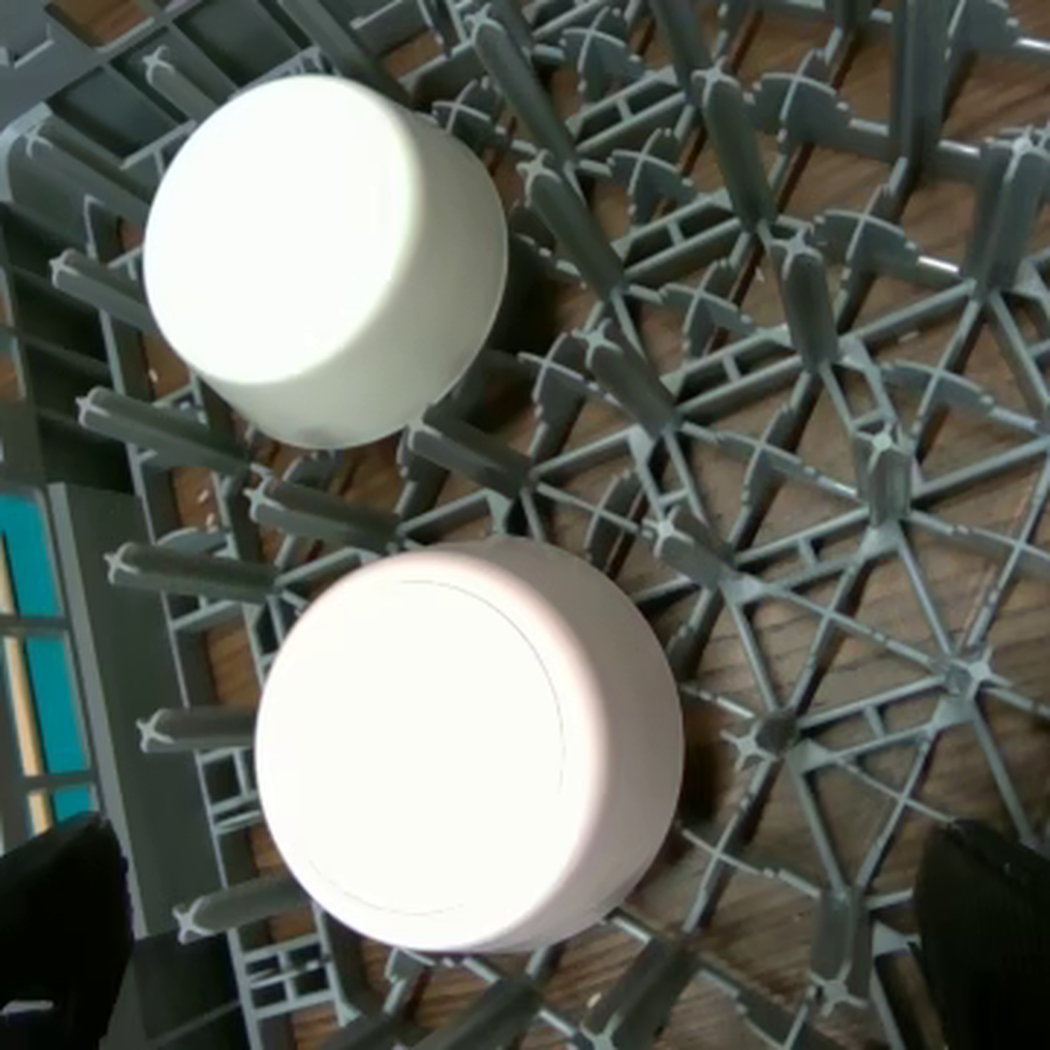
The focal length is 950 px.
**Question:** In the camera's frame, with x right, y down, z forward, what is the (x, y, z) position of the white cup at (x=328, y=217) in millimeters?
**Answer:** [-55, -86, 268]

